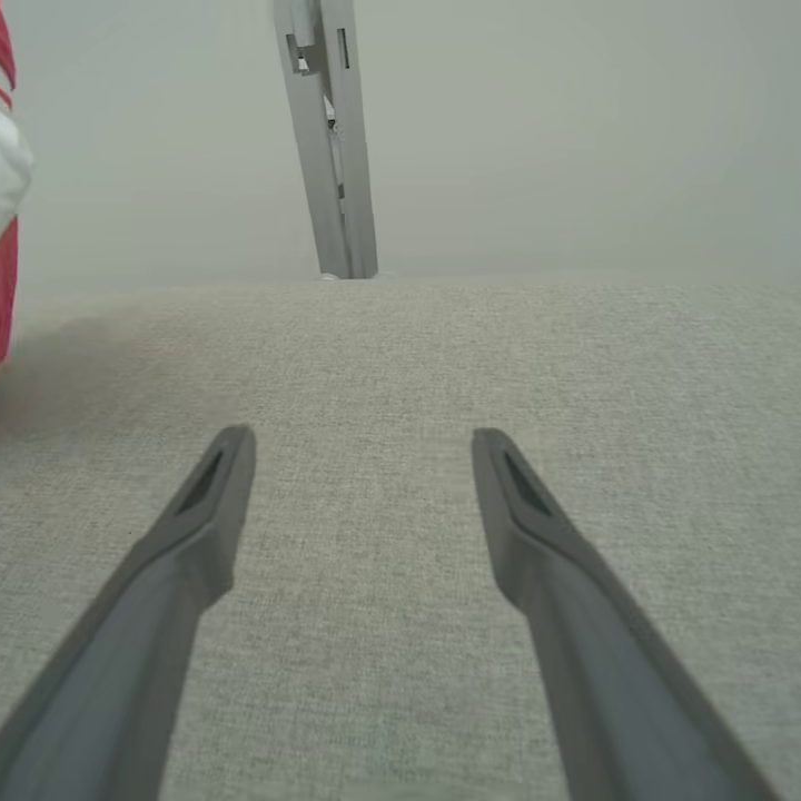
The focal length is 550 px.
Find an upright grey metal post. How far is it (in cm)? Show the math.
Position in the image: (327, 146)
Edges: (295, 141), (365, 134)
Apparent span = √((365 − 295)² + (141 − 134)²) = 70 px
Actual span ≈ 7.8 cm
Depth = focal length × actual span / apparent span = 550 × 7.8 / 70 = 61.3 cm
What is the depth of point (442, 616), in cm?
16.8
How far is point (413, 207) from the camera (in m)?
0.630
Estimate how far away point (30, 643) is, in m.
0.179
